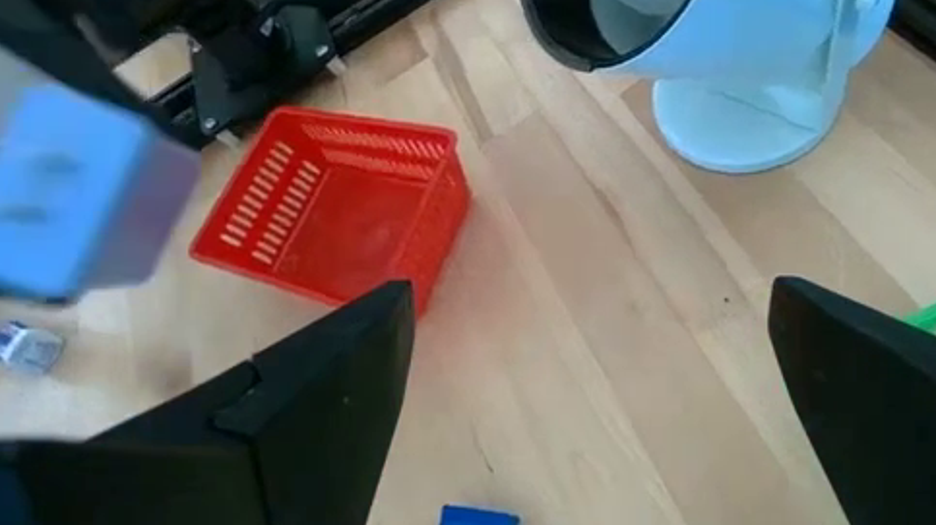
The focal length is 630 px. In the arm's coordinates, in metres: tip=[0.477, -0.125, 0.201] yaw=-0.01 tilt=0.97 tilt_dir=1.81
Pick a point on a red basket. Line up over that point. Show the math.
Red basket: pixel (338, 214)
Going straight down, the gripper lands at: (729, 481)
Gap right in the picture ≈ -0.234 m
Gap up in the picture ≈ 0.181 m
Picture right, in the arm's axes = (cos(yaw), sin(yaw)) = (cos(-0.01), sin(-0.01)) = (1.000, -0.010)
Picture up, in the arm's axes = (-sin(yaw), cos(yaw)) = (0.010, 1.000)
Move = gap right * picture right + gap up * picture up = -0.234 * (1.000, -0.010) + 0.181 * (0.010, 1.000) = (-0.232, 0.183) m
Target = tip + move = (0.477, -0.125) + (-0.232, 0.183) = (0.245, 0.058) m
Length of the move = sqrt((-0.232)^2 + 0.183^2) = 0.295 m
Lined up before moving (within 0.02 m)? 0.295 >= 0.02, so no
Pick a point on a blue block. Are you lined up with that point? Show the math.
Blue block: pixel (493, 524)
Going straight down, the gripper lands at: (729, 481)
Gap right in the picture ≈ -0.107 m
Gap up in the picture ≈ -0.015 m
Picture right, in the arm's axes = (cos(yaw), sin(yaw)) = (cos(-0.01), sin(-0.01)) = (1.000, -0.010)
Picture up, in the arm's axes = (-sin(yaw), cos(yaw)) = (0.010, 1.000)
Move = gap right * picture right + gap up * picture up = -0.107 * (1.000, -0.010) + (-0.015) * (0.010, 1.000) = (-0.107, -0.014) m
Target = tip + move = (0.477, -0.125) + (-0.107, -0.014) = (0.370, -0.139) m
Length of the move = sqrt((-0.107)^2 + (-0.014)^2) = 0.108 m
Lined up (within 0.02 m)? 0.108 >= 0.02, so no
